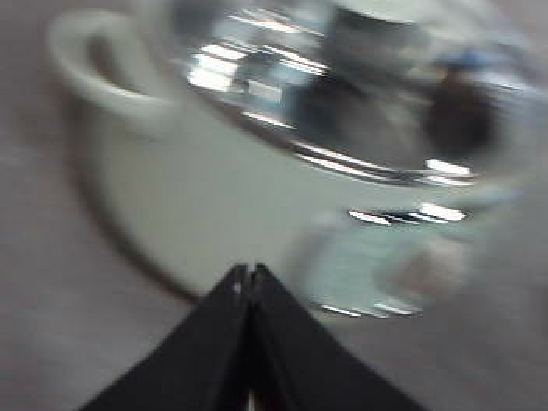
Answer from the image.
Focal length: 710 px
| depth to the point at (x=105, y=38) | 352 millimetres |
| true distance the point at (x=42, y=95) to the point at (x=193, y=232) | 199 millimetres |
| far object the point at (x=453, y=349) vs the point at (x=193, y=232) | The point at (x=453, y=349) |
| lens-to-point at (x=42, y=95) distance | 478 millimetres |
| farther from camera (the point at (x=125, y=151) vs the point at (x=441, y=332)) | The point at (x=441, y=332) |
| the point at (x=210, y=115) distance from lens | 308 millimetres |
